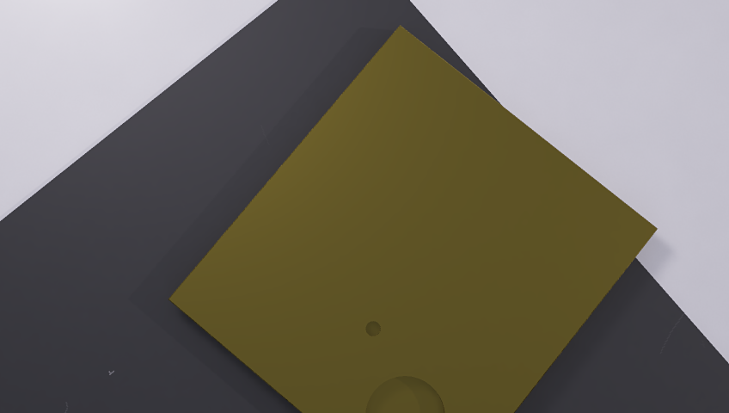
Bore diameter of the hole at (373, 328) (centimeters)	0.7
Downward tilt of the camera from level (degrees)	83
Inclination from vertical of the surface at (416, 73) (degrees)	90
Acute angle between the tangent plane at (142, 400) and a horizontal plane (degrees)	0
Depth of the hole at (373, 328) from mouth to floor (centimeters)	0.3
